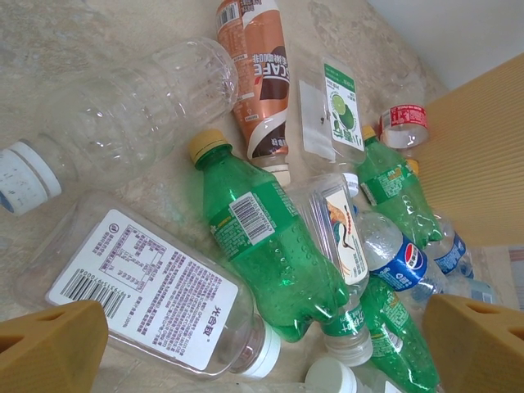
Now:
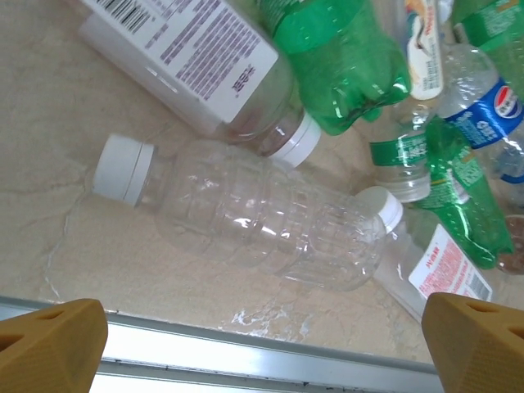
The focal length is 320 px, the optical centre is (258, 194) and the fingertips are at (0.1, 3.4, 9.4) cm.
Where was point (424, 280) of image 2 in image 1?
out of view
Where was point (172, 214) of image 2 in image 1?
out of view
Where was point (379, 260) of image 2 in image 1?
out of view
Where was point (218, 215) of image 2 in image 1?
out of view
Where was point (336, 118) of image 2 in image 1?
[290, 327]
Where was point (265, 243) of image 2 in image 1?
out of view
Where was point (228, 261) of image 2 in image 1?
out of view
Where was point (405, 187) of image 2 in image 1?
[354, 352]
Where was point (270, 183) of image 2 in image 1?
out of view
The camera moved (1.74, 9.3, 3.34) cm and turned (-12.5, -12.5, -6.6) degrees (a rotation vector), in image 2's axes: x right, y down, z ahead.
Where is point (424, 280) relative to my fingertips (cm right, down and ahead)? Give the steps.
In image 1: out of view, so can't triangulate
Estimated depth ≈ 23.1 cm
Right of the camera = (x - centre x) * depth / focal length = (424 - 258) * 23.1 / 320 = 12.0 cm
Down from the camera = (y - centre y) * depth / focal length = (280 - 194) * 23.1 / 320 = 6.2 cm
Offset = (right, down, depth) - fingertips = (12.0, 6.2, 23.1) - (0.1, 3.4, 9.4) = (11.9, 2.8, 13.7) cm
Would the fingertips close on that exact spot? no
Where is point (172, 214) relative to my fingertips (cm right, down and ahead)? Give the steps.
In image 1: out of view, so can't triangulate
Estimated depth ≈ 14.8 cm
Right of the camera = (x - centre x) * depth / focal length = (172 - 258) * 14.8 / 320 = -4.0 cm
Down from the camera = (y - centre y) * depth / focal length = (214 - 194) * 14.8 / 320 = 0.9 cm
Offset = (right, down, depth) - fingertips = (-4.0, 0.9, 14.8) - (0.1, 3.4, 9.4) = (-4.1, -2.5, 5.4) cm
Would the fingertips close on that exact spot? no
